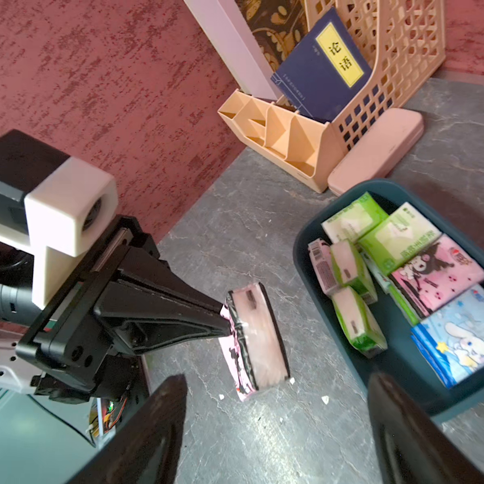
The approach depth from the fingertips to the pink case at column 373, row 157 is about 0.367 m.
The approach depth from the fingertips to the white cartoon animal at column 473, row 351 is about 0.104 m.
Taken left-right from the claw, the pink case at column 373, row 157 is located 0.152 m to the right.
The white cartoon animal at column 473, row 351 lies to the gripper's right.
